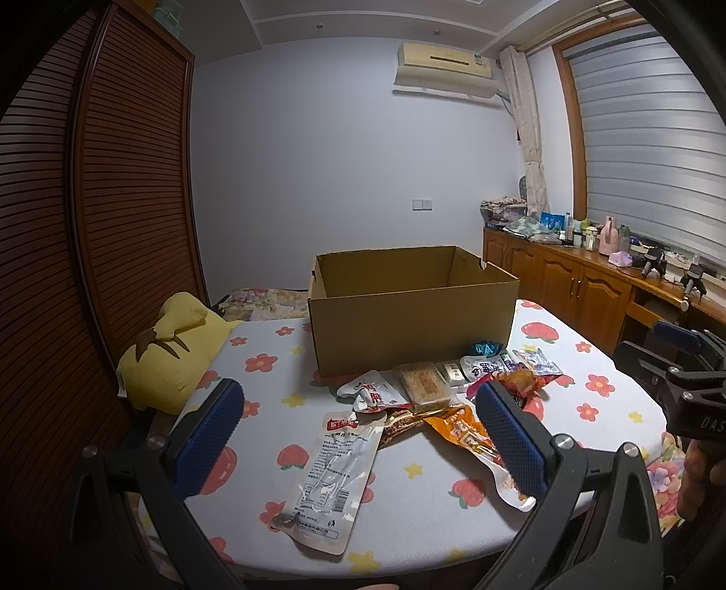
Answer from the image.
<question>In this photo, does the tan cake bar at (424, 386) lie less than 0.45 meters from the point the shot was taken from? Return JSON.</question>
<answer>{"answer": true}</answer>
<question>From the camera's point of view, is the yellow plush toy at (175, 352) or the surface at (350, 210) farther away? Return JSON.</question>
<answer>{"answer": "surface at (350, 210)"}</answer>
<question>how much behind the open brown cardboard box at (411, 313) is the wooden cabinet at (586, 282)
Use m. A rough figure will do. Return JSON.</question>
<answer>{"answer_m": 0.80}</answer>
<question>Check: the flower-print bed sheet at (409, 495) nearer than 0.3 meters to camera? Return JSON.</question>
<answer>{"answer": true}</answer>
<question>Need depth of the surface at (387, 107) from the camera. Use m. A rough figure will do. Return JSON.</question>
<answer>{"answer_m": 1.83}</answer>
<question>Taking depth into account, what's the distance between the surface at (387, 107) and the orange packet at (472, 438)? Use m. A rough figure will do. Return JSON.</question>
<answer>{"answer_m": 2.32}</answer>
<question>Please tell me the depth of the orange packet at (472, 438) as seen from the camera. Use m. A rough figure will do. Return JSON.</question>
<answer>{"answer_m": 0.25}</answer>
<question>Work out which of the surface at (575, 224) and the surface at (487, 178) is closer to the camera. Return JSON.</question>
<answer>{"answer": "surface at (575, 224)"}</answer>
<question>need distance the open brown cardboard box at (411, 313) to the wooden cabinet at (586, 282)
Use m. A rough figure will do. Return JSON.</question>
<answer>{"answer_m": 1.42}</answer>
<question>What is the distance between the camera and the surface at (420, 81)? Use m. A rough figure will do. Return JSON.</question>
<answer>{"answer_m": 1.66}</answer>
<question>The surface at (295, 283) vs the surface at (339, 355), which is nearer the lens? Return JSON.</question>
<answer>{"answer": "surface at (339, 355)"}</answer>
